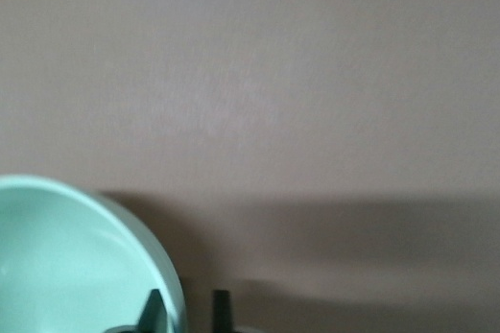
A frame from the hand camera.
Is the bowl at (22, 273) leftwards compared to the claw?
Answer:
Yes
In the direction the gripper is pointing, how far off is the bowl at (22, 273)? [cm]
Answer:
Roughly 4.6 cm.
